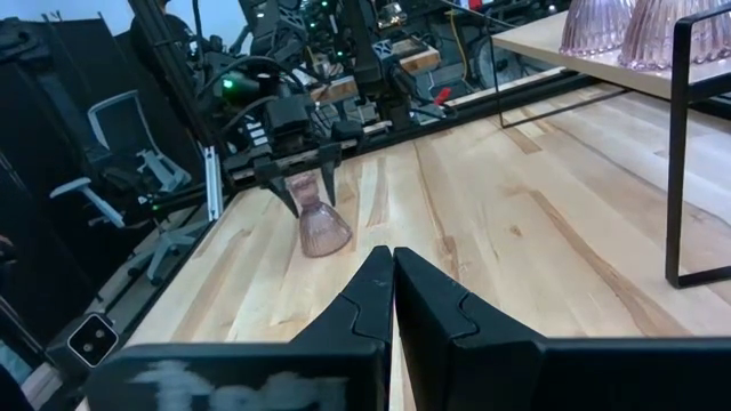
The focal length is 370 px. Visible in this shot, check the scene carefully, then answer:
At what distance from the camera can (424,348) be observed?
0.08 m

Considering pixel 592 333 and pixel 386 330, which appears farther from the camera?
pixel 592 333

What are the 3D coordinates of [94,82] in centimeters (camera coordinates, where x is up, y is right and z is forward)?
(66.6, -148.5, 203.2)

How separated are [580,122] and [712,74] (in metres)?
0.37

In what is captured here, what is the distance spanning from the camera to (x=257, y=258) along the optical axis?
0.50 m

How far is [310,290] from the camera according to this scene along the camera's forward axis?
39.9 centimetres

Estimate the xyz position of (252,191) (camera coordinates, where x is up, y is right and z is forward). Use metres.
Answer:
(0.025, -0.224, 0.755)

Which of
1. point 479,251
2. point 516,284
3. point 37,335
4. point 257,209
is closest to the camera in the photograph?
point 516,284

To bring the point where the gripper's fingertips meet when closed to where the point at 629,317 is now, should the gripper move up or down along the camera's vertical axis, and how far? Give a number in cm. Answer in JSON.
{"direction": "down", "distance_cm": 6.0}

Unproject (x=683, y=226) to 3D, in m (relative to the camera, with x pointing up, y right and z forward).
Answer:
(-0.019, 0.268, 0.308)

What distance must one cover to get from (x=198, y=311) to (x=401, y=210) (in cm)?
27.4

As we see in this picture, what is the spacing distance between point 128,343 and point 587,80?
820 mm

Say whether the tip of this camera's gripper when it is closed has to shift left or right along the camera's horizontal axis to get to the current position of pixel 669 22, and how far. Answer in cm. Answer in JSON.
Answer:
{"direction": "right", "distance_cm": 17.6}

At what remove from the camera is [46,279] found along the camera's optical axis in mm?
2030

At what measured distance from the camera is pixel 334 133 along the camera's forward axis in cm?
47.8

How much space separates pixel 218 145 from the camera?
733mm

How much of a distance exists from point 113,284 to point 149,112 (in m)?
1.15

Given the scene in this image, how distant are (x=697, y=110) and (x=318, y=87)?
146.3cm

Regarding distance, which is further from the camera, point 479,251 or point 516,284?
point 479,251

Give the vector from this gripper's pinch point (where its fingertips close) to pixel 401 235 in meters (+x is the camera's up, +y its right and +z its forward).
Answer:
(-0.019, 0.034, 0.325)

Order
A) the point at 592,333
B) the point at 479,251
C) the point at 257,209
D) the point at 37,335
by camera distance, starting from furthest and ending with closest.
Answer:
the point at 37,335 > the point at 257,209 > the point at 479,251 > the point at 592,333

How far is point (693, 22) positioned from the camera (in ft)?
0.61

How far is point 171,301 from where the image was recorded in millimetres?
469

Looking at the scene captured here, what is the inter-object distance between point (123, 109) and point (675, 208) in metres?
2.54

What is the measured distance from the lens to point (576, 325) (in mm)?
260

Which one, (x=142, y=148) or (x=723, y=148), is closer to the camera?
(x=723, y=148)

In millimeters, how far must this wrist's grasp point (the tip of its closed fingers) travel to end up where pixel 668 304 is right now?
250
